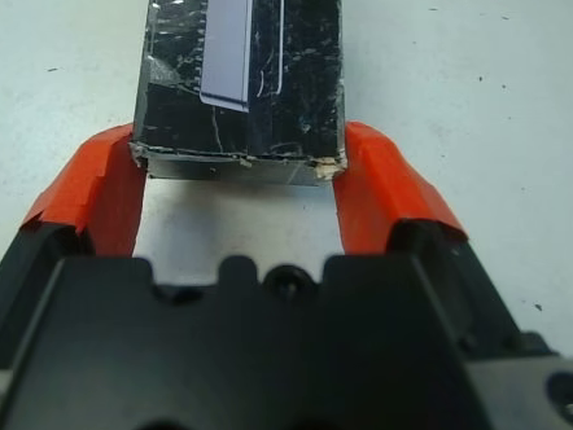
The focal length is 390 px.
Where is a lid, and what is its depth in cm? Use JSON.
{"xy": [243, 14], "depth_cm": 11.2}
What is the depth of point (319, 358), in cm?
4.7
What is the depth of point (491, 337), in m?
0.060
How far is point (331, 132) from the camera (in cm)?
10.4
